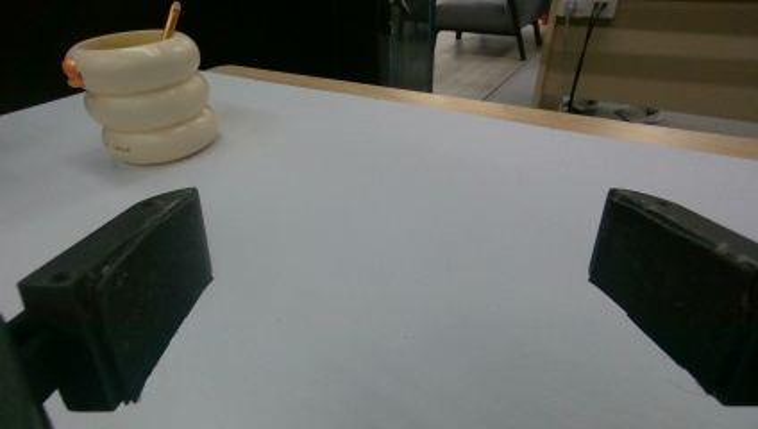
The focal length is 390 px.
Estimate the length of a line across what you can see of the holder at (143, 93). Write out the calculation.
Physical size ≈ 12.9 cm
Opposite edges: (119, 33), (173, 160)
Size in pixels = sqrt((173 - 119)^2 + (160 - 33)^2) = 138 px
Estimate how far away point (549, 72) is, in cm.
142.5
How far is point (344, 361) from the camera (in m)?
0.18
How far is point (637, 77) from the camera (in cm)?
127.4
